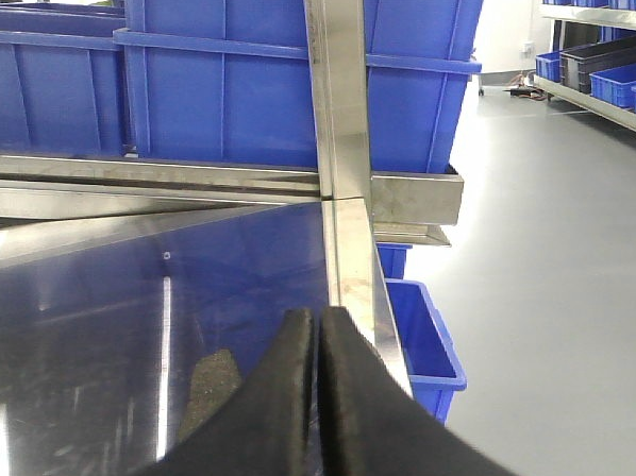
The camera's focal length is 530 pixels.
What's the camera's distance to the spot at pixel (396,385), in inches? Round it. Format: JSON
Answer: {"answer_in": 3}
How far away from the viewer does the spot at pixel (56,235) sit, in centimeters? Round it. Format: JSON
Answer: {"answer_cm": 62}
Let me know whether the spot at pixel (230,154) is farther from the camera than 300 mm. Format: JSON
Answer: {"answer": true}
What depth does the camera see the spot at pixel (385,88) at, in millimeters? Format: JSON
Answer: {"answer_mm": 711}
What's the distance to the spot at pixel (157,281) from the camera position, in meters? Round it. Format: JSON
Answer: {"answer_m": 0.50}
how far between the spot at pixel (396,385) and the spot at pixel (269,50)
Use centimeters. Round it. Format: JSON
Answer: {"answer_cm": 63}
